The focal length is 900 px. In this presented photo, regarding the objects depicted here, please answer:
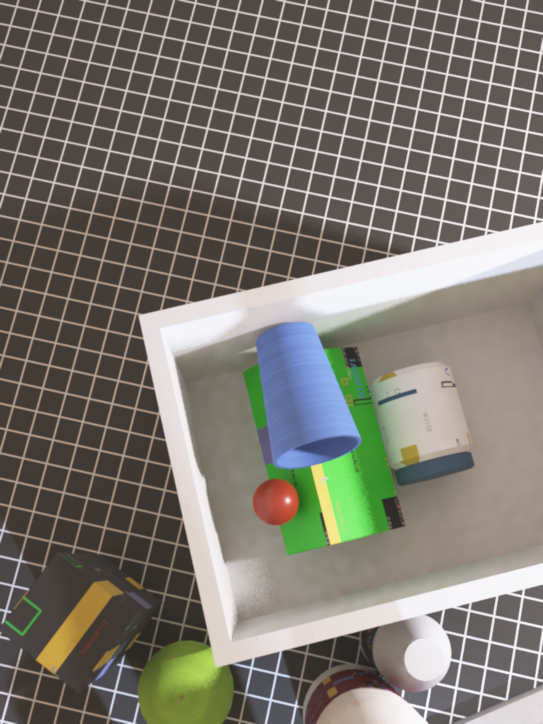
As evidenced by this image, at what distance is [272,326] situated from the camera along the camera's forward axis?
0.752m

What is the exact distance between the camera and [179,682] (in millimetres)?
759

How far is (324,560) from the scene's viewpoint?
853 millimetres

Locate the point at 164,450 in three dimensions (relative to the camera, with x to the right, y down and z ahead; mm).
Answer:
(-104, 86, 877)

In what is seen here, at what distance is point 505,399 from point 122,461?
380mm

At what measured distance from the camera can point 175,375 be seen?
0.737m

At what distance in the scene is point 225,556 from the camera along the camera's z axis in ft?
2.798

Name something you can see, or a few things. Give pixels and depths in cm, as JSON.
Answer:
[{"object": "jar", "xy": [421, 423], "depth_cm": 80.3}, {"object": "cup", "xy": [302, 399], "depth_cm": 70.9}]

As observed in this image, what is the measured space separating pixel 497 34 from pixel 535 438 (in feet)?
1.446

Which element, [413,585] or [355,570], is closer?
[413,585]

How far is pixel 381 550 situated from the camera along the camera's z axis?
85.5 centimetres

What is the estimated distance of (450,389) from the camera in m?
0.821

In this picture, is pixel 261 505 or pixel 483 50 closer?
pixel 261 505

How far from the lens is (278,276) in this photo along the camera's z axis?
916 mm

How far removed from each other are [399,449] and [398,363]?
0.372 feet

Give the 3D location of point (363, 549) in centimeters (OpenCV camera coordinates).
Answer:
(8.7, 17.7, 85.5)

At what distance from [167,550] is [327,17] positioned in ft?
1.932

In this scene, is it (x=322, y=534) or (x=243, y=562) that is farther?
(x=243, y=562)
